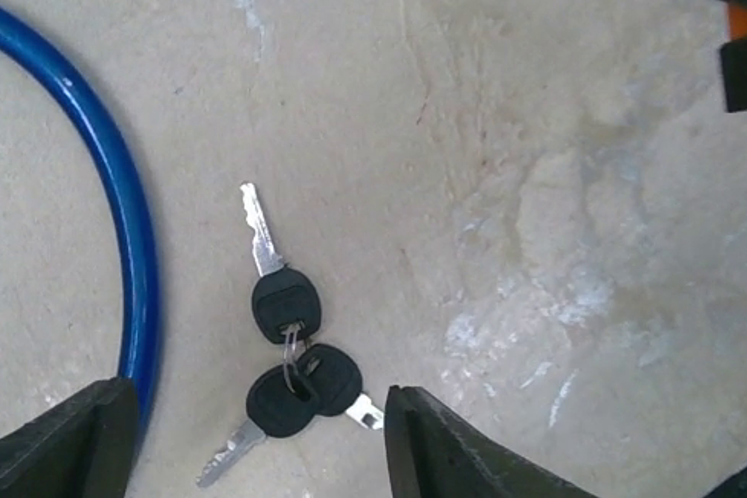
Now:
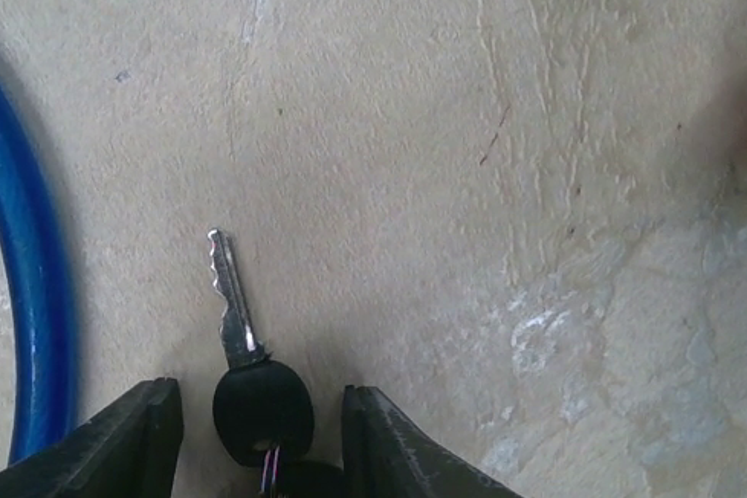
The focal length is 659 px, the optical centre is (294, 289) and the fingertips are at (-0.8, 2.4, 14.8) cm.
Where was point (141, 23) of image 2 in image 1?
[188, 56]
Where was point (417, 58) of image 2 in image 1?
[367, 61]
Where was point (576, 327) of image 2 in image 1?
[498, 228]
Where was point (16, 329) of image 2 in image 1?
[122, 259]
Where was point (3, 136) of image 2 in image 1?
[109, 133]
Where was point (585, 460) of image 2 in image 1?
[520, 323]
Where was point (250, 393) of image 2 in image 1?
[279, 290]
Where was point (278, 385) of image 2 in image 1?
[297, 283]
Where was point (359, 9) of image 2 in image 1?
[326, 34]
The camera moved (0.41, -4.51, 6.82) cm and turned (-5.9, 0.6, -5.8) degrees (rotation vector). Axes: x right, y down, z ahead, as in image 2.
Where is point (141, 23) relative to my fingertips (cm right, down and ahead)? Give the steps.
In image 1: (188, 56)
Lens distortion: small
Corrected for the turn = (188, 56) rotated by (5.9, -0.6, 5.8) degrees = (205, -34)
Parallax in x = 205 - 141 = 64 px
Pixels from centre = 205 - 294 = -89 px
Depth = (focal length · move right - pixels from centre · move ahead) / parallax = (659 · 0.41 - (-89) · 6.82) / 64 = (270.19 - (-606.98)) / 64 = 877.17 / 64 = 13.7 cm
Right of the camera = (x - centre x) · depth / focal length = (141 - 294) · 13.7 / 659 = -3.2 cm
Down from the camera = (y - centre y) · depth / focal length = (23 - 289) · 13.7 / 659 = -5.5 cm
Offset = (right, down, depth) - fingertips = (-3.2, -5.5, 13.7) - (-0.8, 2.4, 14.8) = (-2.4, -7.9, -1.1) cm
Is that point where the fingertips would close? no
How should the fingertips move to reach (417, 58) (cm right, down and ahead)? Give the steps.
In image 1: (367, 61)
Lens distortion: small
Corrected for the turn = (367, 61) rotated by (5.9, -0.6, 5.8) degrees = (390, -9)
Parallax in y = -9 - 58 = -67 px
Pixels from centre = -9 - 289 = -298 px
Depth = (focal length · move down - pixels from centre · move ahead) / parallax = (659 · (-4.51) - (-298) · 6.82) / (-67) = (-2972.09 - (-2032.36)) / (-67) = -939.73 / (-67) = 14.0 cm
Right of the camera = (x - centre x) · depth / focal length = (417 - 294) · 14.0 / 659 = 2.6 cm
Down from the camera = (y - centre y) · depth / focal length = (58 - 289) · 14.0 / 659 = -4.9 cm
Offset = (right, down, depth) - fingertips = (2.6, -4.9, 14.0) - (-0.8, 2.4, 14.8) = (3.4, -7.3, -0.8) cm
Is that point where the fingertips would close? no
